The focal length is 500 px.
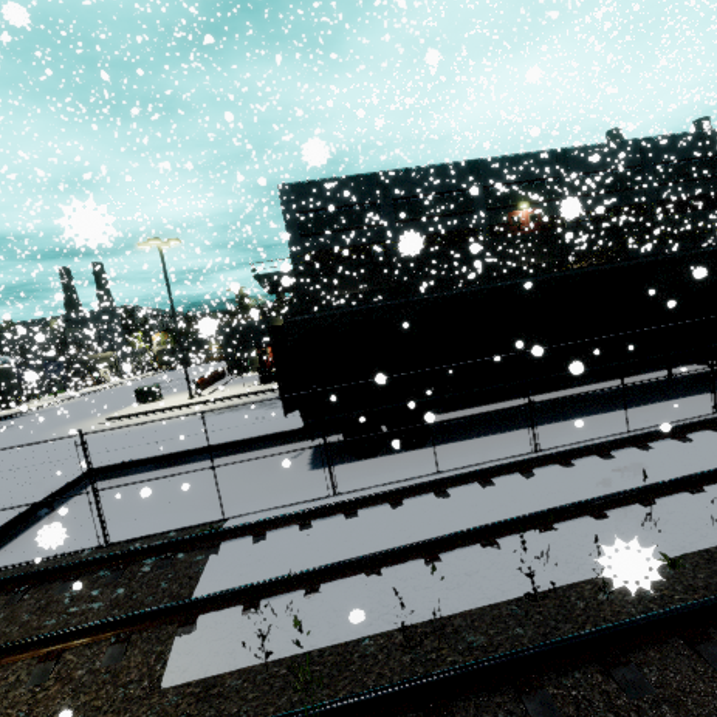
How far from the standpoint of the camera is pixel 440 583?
5.64m

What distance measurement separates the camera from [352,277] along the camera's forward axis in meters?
41.7

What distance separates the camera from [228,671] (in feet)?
16.4

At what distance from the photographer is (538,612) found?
4822mm

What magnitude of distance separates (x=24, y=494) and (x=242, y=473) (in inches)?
230

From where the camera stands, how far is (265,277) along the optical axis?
3783 cm

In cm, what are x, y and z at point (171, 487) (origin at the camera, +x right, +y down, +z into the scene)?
(-507, 350, 1366)

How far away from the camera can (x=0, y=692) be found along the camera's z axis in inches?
206

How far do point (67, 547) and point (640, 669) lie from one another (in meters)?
9.65

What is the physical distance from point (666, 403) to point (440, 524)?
9.43 metres

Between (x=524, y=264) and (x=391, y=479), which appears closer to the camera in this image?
(x=391, y=479)

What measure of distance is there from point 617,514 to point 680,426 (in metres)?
3.74

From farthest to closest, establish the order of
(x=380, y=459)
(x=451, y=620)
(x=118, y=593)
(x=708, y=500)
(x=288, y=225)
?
(x=288, y=225) → (x=380, y=459) → (x=118, y=593) → (x=708, y=500) → (x=451, y=620)

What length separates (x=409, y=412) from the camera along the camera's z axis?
12911mm

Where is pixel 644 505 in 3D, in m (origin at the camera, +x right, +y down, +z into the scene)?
(3.85, 1.97, 6.42)

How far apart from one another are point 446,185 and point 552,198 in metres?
9.56

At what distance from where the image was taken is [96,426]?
28449mm

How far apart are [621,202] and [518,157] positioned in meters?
10.4

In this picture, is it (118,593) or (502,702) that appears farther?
(118,593)

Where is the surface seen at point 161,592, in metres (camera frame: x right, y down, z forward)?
(-2.61, 3.12, 6.67)

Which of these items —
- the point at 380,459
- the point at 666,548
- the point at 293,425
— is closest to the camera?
the point at 666,548

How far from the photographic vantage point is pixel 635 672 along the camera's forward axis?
12.3 ft

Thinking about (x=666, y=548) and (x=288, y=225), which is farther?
(x=288, y=225)
